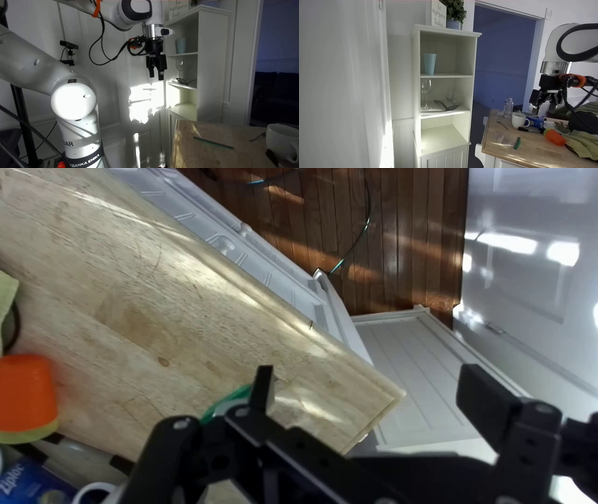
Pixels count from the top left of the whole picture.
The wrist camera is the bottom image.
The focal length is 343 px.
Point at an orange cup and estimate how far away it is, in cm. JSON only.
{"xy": [26, 394], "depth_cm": 44.3}
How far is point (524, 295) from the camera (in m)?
1.004
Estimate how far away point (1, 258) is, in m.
0.429
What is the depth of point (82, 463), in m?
0.556
